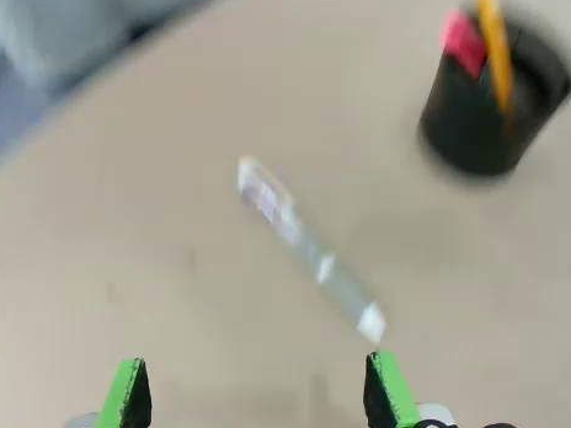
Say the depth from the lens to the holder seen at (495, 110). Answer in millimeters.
Approximately 219 mm
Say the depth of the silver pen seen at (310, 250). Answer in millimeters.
Approximately 275 mm
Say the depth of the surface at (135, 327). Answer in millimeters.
Approximately 267 mm
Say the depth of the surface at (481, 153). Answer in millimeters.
Approximately 258 mm
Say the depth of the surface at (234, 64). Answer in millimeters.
Approximately 349 mm
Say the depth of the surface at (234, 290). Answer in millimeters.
Approximately 273 mm
